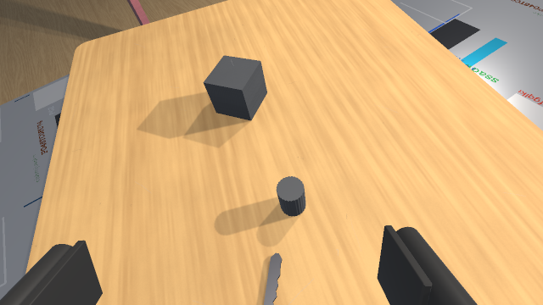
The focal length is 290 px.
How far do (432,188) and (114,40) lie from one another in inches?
14.97

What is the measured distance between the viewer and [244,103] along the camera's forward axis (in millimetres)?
230

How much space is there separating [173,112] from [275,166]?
116 millimetres

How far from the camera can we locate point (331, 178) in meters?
0.204

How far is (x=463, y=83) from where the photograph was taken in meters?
0.236

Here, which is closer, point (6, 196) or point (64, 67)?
point (6, 196)

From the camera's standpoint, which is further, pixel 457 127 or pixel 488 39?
pixel 488 39

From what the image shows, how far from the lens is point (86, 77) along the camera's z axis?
318mm

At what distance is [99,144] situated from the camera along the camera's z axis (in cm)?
25.6

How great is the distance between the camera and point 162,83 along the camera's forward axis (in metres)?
0.293

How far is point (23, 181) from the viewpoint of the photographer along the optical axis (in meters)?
0.245

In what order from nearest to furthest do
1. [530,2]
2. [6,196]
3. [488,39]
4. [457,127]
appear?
[457,127] → [6,196] → [488,39] → [530,2]

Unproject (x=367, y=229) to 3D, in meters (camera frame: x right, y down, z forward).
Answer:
(0.060, 0.048, 0.179)

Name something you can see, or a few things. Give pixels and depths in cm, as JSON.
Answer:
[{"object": "cube", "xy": [237, 86], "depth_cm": 22.1}, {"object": "cap", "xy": [291, 196], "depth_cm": 17.4}]

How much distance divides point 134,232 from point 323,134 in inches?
6.13

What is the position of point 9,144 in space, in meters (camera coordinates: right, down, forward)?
(-0.250, -0.008, 0.275)

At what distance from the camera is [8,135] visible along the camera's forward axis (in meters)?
0.284

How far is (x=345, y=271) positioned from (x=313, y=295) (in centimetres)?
2.3
